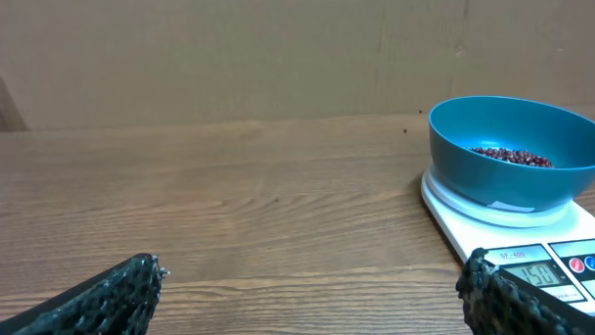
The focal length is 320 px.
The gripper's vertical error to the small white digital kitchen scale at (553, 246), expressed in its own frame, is 128 mm down.
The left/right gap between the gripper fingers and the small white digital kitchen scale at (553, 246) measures 221 mm to the right.
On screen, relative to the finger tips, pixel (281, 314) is lower.
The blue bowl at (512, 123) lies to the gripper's right.
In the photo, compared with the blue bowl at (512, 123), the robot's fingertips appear lower.
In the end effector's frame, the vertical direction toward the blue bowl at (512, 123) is down.
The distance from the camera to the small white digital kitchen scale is 290 mm.
